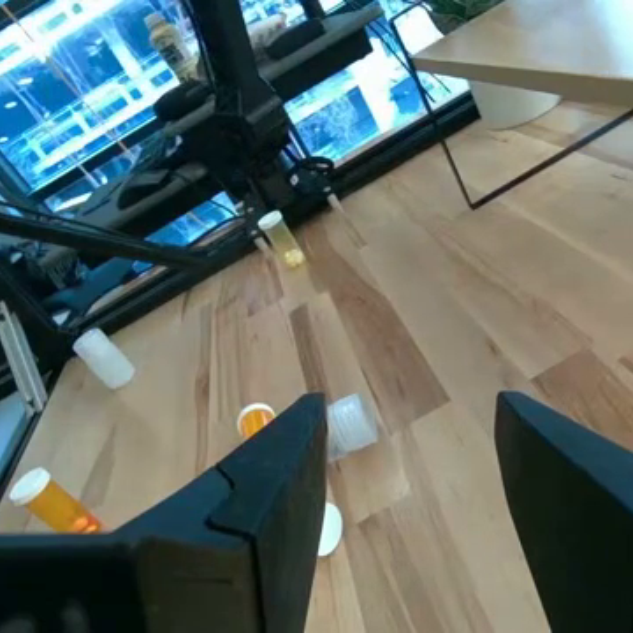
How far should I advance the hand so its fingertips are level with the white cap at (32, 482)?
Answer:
0.224 meters in the pointing direction.
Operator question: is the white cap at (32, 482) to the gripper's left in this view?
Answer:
Yes.
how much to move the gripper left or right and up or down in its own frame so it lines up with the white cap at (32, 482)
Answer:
Go 0.239 meters left and 0.184 meters down.
